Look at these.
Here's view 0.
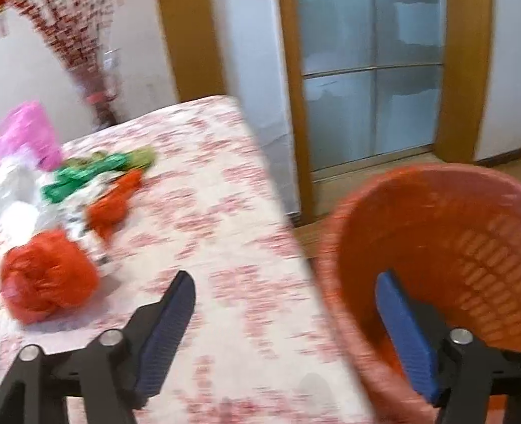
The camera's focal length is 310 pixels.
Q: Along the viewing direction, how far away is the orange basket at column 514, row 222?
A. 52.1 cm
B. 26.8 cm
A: B. 26.8 cm
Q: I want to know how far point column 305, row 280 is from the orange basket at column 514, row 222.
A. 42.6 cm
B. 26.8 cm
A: B. 26.8 cm
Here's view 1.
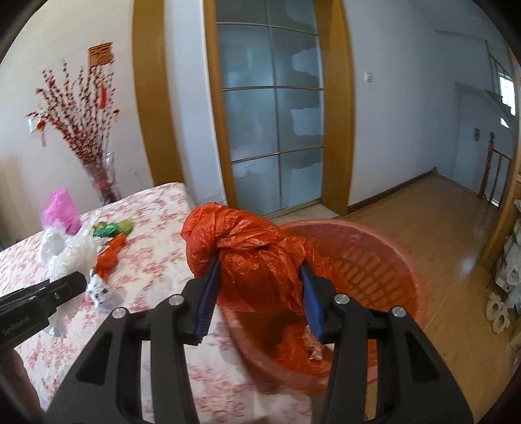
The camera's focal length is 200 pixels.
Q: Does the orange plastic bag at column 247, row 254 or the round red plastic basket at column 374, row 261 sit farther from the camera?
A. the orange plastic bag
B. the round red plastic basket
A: B. the round red plastic basket
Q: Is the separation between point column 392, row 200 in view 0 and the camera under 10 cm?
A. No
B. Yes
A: A. No
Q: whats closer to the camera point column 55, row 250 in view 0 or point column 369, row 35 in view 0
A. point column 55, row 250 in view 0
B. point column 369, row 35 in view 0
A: A. point column 55, row 250 in view 0
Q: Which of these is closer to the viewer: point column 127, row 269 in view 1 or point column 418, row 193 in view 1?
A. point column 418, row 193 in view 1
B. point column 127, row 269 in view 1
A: B. point column 127, row 269 in view 1
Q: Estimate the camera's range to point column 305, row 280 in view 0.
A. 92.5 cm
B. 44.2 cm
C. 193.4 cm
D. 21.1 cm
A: D. 21.1 cm
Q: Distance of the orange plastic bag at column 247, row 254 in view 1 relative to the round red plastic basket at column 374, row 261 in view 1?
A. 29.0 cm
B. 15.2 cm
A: A. 29.0 cm
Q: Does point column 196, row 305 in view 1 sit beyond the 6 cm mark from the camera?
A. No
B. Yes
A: B. Yes
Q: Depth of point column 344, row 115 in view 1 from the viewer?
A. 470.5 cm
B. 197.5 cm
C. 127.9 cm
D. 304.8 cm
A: C. 127.9 cm
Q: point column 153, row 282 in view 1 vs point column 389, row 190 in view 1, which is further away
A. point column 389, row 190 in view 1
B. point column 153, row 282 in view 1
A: A. point column 389, row 190 in view 1
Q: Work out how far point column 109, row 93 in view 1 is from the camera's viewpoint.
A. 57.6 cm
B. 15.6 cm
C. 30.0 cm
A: A. 57.6 cm
